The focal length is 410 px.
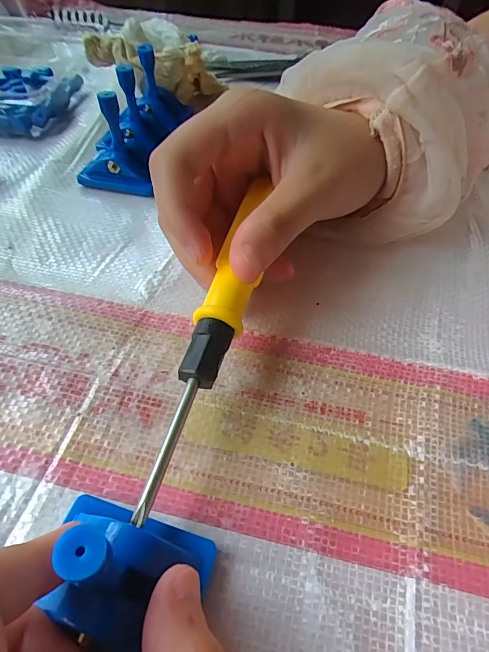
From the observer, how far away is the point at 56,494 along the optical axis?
12.6 centimetres

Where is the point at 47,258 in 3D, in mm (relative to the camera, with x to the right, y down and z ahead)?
(-94, -32, 195)

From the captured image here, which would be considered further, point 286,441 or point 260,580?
point 286,441

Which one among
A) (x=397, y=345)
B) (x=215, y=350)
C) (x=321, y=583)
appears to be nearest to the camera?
(x=321, y=583)

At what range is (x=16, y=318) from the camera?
166mm

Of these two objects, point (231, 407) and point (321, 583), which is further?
point (231, 407)

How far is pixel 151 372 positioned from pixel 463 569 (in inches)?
4.56

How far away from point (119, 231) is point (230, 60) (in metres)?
0.236

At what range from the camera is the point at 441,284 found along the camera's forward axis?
0.189 meters

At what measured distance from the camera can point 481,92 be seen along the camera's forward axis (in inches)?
6.65

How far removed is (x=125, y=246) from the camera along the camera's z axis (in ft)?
0.660

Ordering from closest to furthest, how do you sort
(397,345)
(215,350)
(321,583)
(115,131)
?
(321,583) < (215,350) < (397,345) < (115,131)

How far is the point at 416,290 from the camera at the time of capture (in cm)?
18.7

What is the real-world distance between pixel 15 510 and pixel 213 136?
13.8cm

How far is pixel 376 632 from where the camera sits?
0.350ft

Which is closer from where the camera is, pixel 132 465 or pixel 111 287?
pixel 132 465

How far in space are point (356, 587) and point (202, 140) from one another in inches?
5.86

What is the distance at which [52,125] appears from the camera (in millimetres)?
274

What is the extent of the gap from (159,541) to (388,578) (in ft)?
0.211

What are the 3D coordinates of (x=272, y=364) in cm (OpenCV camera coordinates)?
(1.1, 1.5, 15.8)

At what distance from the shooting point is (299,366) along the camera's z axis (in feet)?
0.518

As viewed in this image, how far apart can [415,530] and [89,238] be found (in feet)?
0.601

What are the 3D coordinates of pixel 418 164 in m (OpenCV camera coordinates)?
(0.074, -0.069, 0.175)
